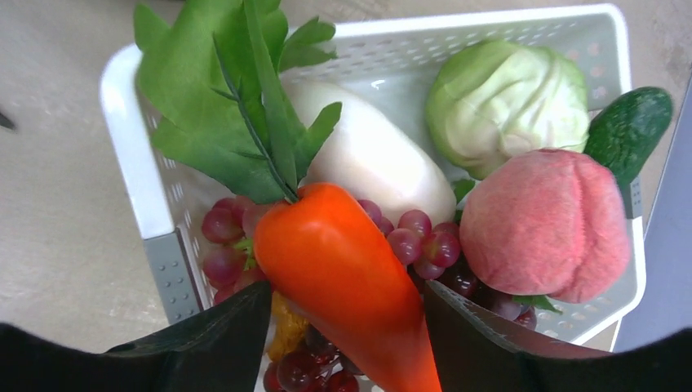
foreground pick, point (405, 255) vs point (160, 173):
point (160, 173)
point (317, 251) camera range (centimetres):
12
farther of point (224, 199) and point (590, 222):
point (224, 199)
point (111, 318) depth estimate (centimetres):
19
